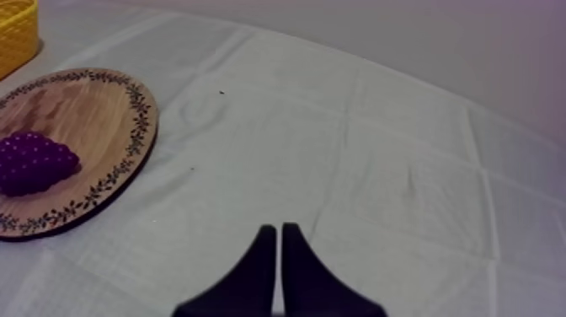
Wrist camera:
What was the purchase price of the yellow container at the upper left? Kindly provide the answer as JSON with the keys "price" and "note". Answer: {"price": null, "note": "The price cannot be determined from the photo."}
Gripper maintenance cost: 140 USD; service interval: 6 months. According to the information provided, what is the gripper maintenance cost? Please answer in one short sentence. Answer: The gripper maintenance cost is 140 USD.
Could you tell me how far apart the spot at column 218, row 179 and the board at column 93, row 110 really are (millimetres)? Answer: 188
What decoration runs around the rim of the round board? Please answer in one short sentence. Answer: A dark pattern of leafy vines runs around the rim.
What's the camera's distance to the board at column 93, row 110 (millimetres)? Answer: 343
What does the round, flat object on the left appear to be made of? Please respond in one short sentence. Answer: It appears to be made of wood.
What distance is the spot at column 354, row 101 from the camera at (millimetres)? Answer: 475
